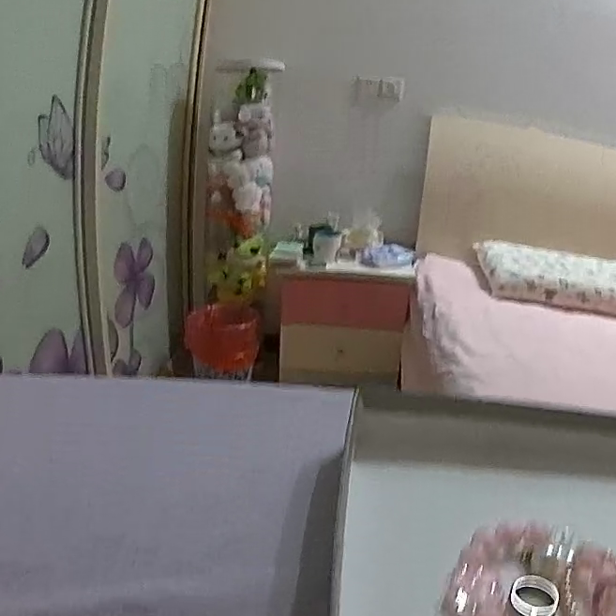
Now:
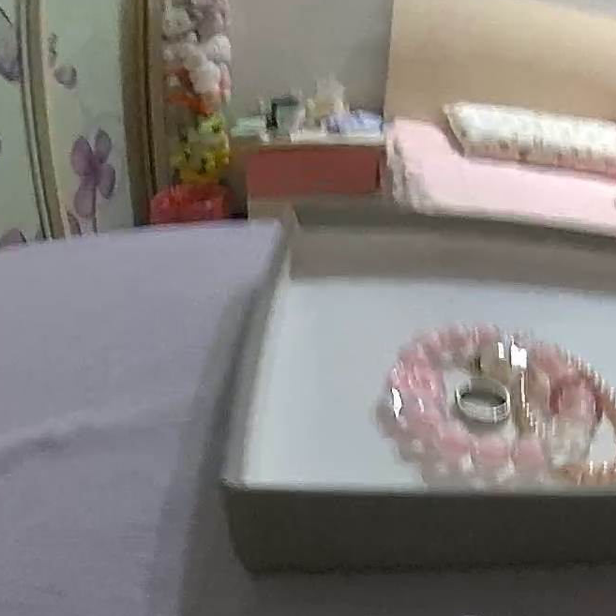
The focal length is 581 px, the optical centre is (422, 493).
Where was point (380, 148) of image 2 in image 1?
[411, 283]
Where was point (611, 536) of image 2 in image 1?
out of view
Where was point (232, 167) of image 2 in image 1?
[268, 291]
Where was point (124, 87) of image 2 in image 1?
[168, 197]
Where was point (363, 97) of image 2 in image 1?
[397, 230]
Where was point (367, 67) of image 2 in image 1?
[401, 197]
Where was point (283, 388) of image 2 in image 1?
[356, 577]
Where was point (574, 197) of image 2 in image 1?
[597, 340]
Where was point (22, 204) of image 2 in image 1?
[65, 305]
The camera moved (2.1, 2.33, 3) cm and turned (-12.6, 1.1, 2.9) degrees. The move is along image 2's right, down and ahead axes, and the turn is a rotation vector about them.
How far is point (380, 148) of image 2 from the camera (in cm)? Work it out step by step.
Same point in image 1: (411, 283)
Lens distortion: too large to triangulate
Estimated depth ≈ 157.9 cm
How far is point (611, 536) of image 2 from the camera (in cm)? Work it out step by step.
Same point in image 1: out of view, so can't triangulate
Estimated depth ≈ 16.4 cm
